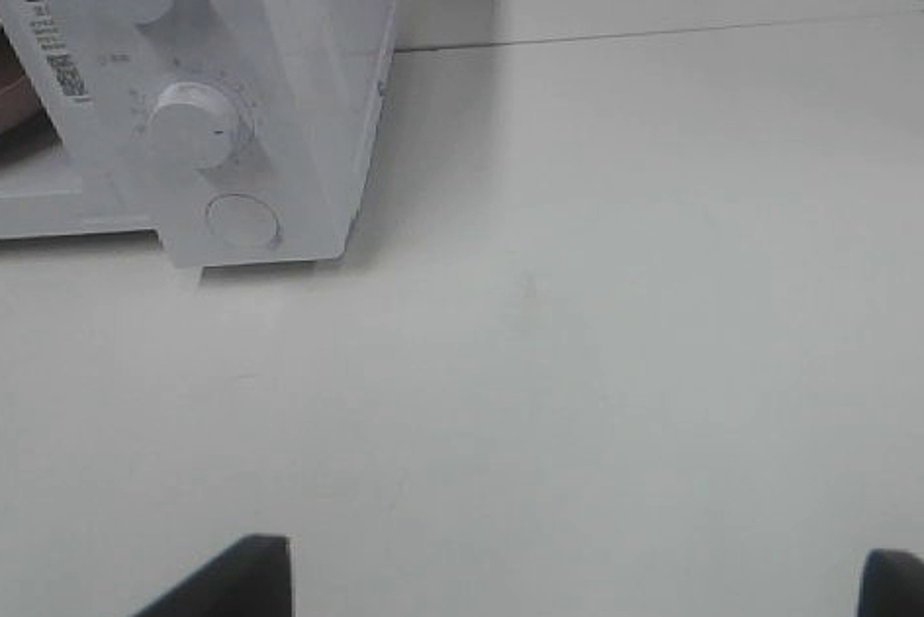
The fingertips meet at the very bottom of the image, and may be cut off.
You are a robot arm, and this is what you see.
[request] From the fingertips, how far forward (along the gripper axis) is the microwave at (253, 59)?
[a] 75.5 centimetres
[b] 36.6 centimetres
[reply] b
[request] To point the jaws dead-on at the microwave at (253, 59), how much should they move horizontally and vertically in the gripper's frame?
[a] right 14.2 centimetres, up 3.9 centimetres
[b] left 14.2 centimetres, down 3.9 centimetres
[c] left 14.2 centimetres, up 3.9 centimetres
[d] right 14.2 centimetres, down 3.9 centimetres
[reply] c
